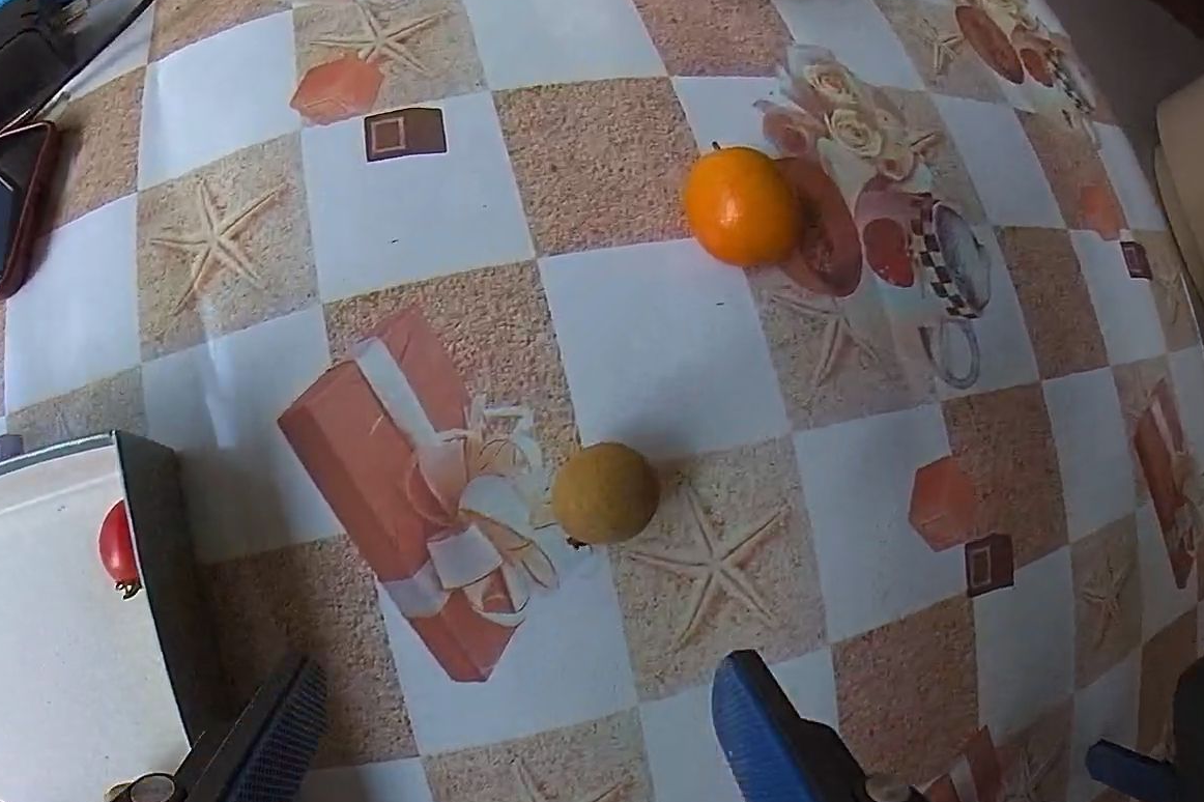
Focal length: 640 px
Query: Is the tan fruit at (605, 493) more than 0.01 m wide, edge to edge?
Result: Yes
